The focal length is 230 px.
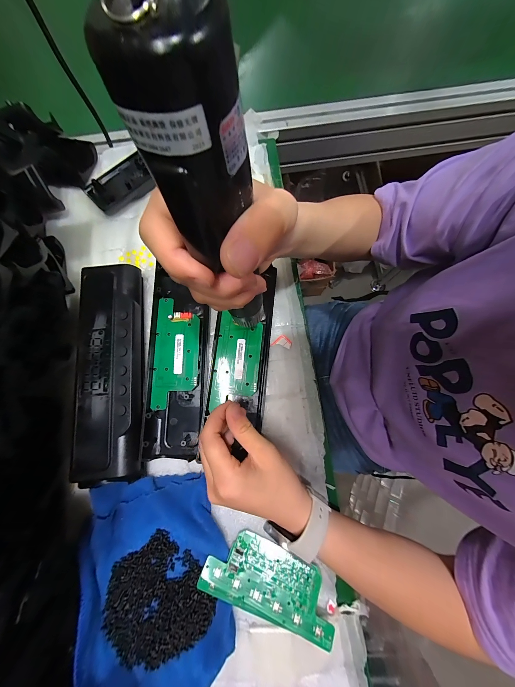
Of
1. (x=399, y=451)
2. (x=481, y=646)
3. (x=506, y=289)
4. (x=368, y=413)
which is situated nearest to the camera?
(x=506, y=289)

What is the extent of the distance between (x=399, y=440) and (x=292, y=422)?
153 mm

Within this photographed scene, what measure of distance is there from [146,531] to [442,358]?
14.14 inches

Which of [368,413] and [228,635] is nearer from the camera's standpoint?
[228,635]

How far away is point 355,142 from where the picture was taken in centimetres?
40.7

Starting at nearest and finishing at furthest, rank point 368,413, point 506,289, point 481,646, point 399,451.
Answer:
point 506,289
point 481,646
point 399,451
point 368,413

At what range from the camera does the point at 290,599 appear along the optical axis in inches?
9.19

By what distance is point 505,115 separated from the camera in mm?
388

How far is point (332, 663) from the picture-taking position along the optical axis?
23.6cm

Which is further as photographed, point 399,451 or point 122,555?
point 399,451

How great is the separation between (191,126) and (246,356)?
9.18 inches

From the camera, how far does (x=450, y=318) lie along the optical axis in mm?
214

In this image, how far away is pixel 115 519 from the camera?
253 mm

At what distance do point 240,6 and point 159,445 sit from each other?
1160 mm

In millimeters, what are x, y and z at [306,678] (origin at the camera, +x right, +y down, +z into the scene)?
(48, 333, 230)

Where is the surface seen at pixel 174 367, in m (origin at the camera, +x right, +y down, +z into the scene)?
(-0.102, 0.029, 0.284)

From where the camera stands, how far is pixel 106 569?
245mm

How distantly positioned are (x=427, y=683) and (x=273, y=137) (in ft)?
2.841

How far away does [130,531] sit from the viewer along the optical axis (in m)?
0.253

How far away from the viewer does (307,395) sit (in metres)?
0.291

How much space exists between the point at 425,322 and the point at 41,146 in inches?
19.50

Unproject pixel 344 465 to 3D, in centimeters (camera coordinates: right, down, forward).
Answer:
(17.4, 24.4, 46.4)

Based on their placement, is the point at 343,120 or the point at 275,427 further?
the point at 343,120
